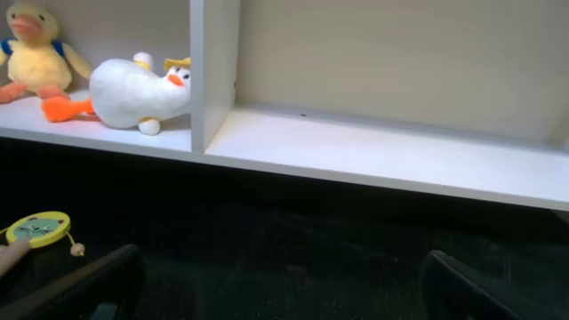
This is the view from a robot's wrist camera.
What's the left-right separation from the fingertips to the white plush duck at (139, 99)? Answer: Roughly 15.7cm to the left.
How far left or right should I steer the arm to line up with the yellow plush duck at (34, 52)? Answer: 32.0cm to the left, more or less.
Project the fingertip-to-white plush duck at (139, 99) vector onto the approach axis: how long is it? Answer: Looks like 22.9cm.
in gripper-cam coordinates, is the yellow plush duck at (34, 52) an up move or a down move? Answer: Camera frame says up.
